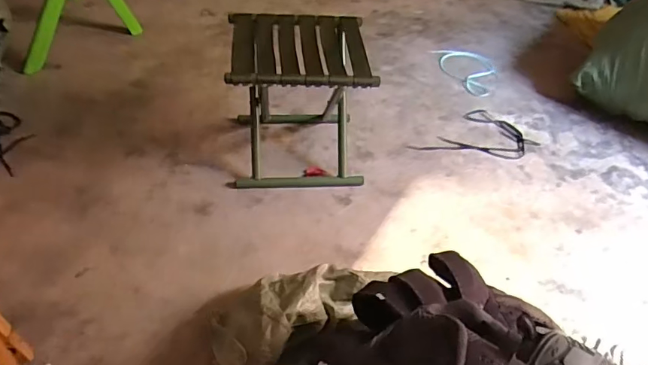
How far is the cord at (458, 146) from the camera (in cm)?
132.6
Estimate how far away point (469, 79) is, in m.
1.546
